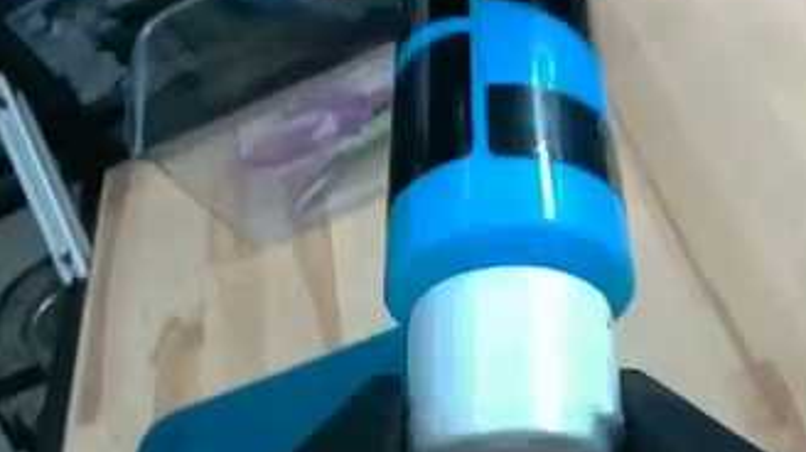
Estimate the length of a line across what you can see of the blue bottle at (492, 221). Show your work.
Actual span ≈ 3.0 cm
Opposite edges: (389, 221), (625, 221)
Span in pixels = 625 - 389 = 236 px
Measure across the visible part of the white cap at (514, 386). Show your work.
Actual span ≈ 2.4 cm
Opposite edges: (409, 386), (618, 386)
Span in pixels = 618 - 409 = 209 px
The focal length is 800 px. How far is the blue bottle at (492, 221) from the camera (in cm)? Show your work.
Distance = focal length * actual span / span in pixels = 800 * 3.0 / 236 = 10.2 cm
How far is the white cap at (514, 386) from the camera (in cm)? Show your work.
Distance = focal length * actual span / span in pixels = 800 * 2.4 / 209 = 9.2 cm
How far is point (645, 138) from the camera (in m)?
0.448
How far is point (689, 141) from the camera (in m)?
0.434
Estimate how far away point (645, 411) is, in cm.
9.2
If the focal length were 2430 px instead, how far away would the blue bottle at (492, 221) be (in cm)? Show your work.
Distance = focal length * actual span / span in pixels = 2430 * 3.0 / 236 = 30.9 cm
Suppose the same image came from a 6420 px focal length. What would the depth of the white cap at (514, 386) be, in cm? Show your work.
Distance = focal length * actual span / span in pixels = 6420 * 2.4 / 209 = 73.7 cm
